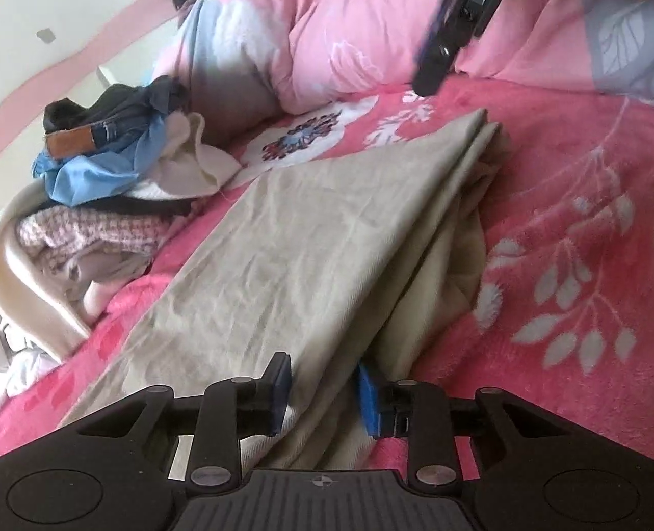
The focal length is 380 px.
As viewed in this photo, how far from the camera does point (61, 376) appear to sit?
11.68 inches

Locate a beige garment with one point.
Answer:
[322, 226]

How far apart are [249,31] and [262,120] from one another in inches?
5.99

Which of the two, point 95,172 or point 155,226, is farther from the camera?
point 155,226

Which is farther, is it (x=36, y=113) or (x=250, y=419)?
(x=36, y=113)

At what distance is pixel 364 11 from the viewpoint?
393 millimetres

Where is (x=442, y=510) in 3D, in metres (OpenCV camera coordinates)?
(0.019, 0.039, 0.050)

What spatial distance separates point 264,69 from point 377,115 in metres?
0.227

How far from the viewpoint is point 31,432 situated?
249 millimetres

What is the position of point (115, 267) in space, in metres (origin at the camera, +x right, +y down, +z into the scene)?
(-0.200, 0.001, 0.323)

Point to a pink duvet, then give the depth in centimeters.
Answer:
(322, 27), 43.5 centimeters

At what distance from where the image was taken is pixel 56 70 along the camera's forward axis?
930 millimetres

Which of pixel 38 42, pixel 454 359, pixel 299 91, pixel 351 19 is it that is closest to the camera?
pixel 454 359

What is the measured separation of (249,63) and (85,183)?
1.036ft

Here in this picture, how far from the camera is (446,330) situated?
0.142m

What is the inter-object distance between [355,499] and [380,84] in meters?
0.491

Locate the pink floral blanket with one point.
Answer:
[577,195]

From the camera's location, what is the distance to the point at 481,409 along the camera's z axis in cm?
8.2

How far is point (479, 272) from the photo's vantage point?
155 millimetres

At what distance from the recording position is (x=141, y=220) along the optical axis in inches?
12.93
